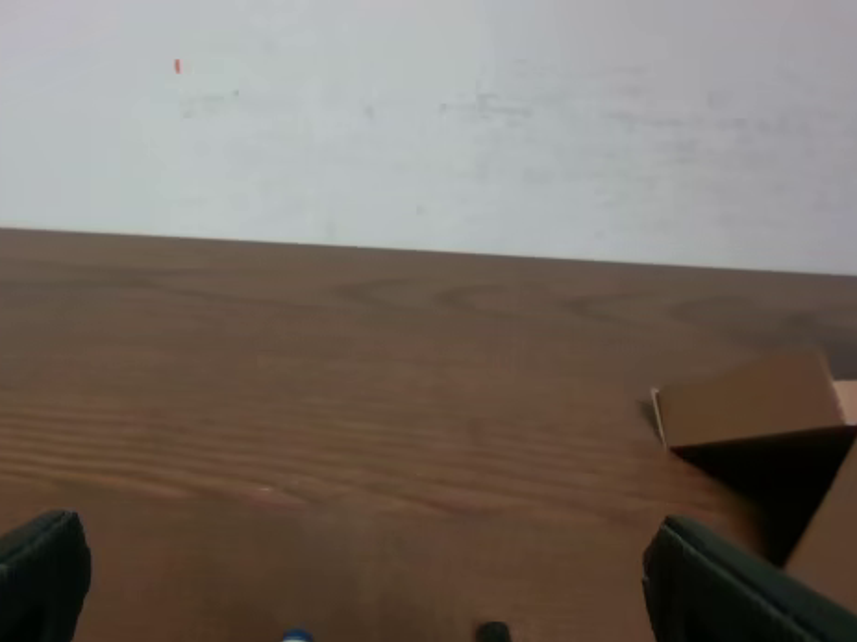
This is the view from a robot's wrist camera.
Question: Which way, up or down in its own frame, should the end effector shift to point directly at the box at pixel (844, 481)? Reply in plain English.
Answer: For pointing at the box at pixel (844, 481), the required vertical shift in gripper coordinates is down.

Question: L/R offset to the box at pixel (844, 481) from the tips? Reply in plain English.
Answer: In the left-right direction, the box at pixel (844, 481) is displaced from the claw by 19.6 cm right.

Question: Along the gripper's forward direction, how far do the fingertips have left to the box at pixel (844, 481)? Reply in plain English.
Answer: The axial distance from the jaws to the box at pixel (844, 481) is 12.0 cm.

